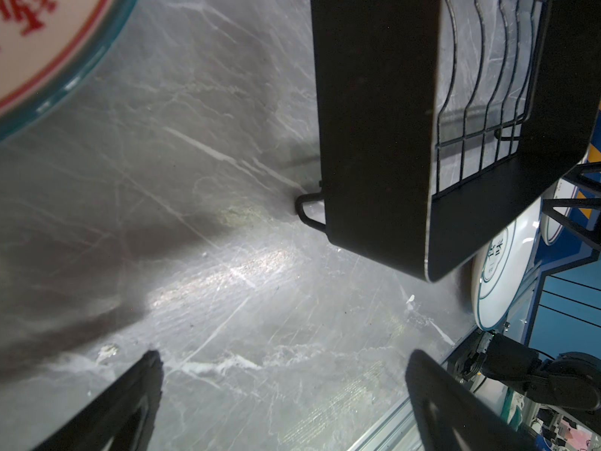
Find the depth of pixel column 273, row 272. Around 0.147 m
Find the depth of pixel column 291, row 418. Around 0.188 m
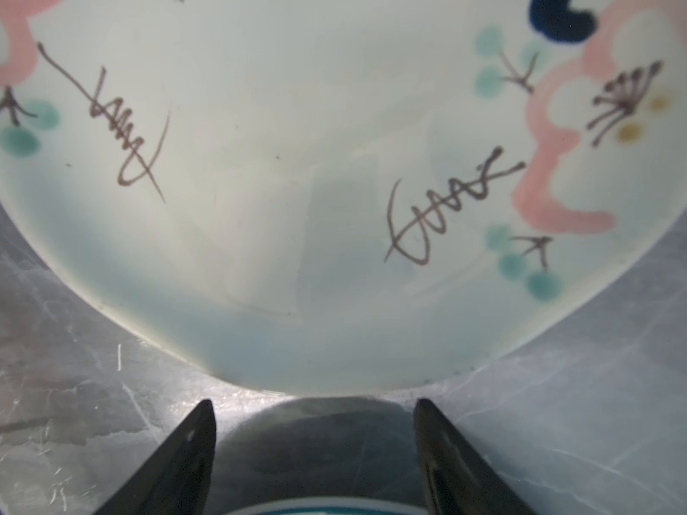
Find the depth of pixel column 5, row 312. Around 0.104 m
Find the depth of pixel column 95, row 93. Around 0.077 m
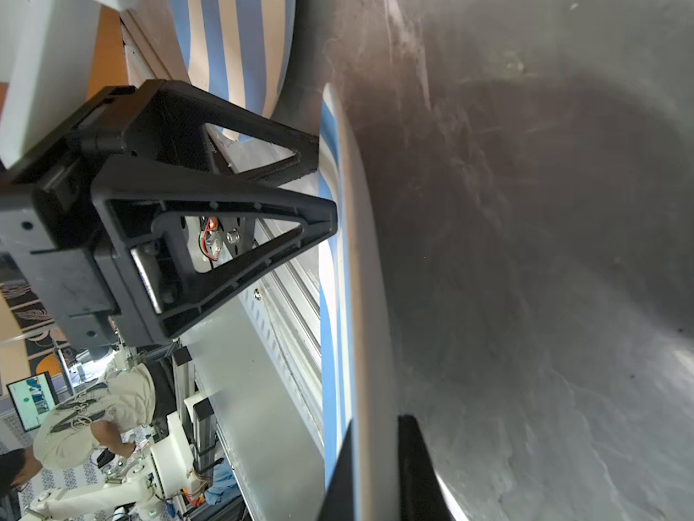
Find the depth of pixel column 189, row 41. Around 0.306 m
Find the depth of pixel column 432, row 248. Around 0.159 m
